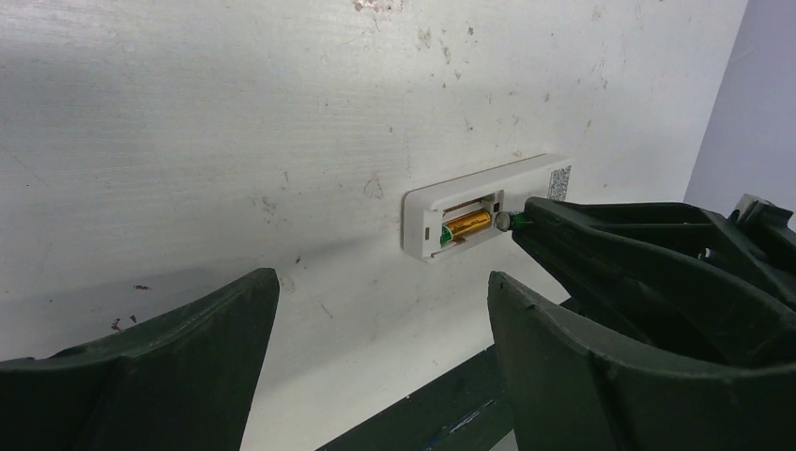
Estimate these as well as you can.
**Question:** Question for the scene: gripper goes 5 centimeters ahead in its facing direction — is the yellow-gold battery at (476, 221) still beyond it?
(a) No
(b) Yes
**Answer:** (b)

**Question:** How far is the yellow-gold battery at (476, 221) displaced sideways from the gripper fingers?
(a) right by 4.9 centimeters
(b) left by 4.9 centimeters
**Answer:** (a)

